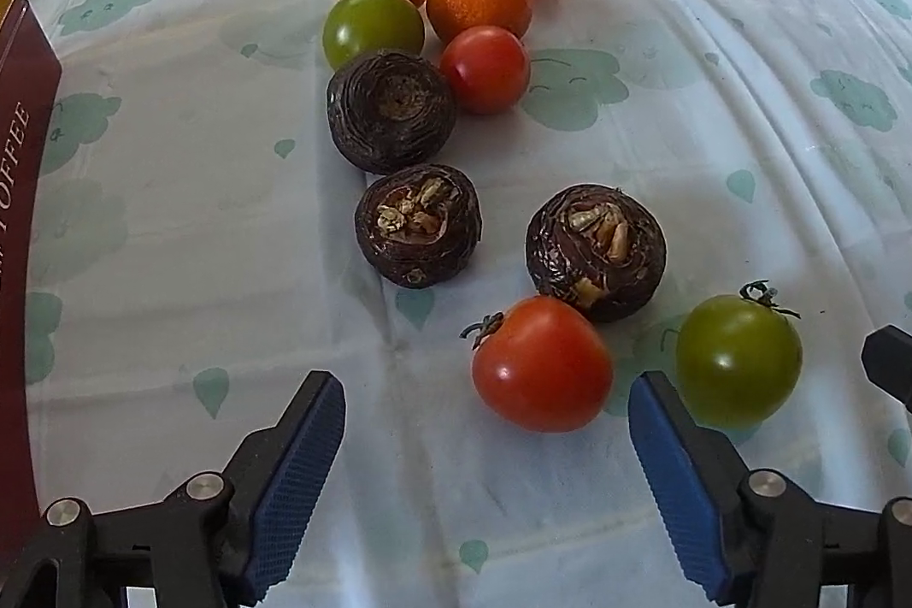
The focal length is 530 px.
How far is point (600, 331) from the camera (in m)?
0.150
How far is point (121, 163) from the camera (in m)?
0.161
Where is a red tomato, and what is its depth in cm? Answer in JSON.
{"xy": [542, 363], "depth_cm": 11.6}
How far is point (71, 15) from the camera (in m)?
0.204
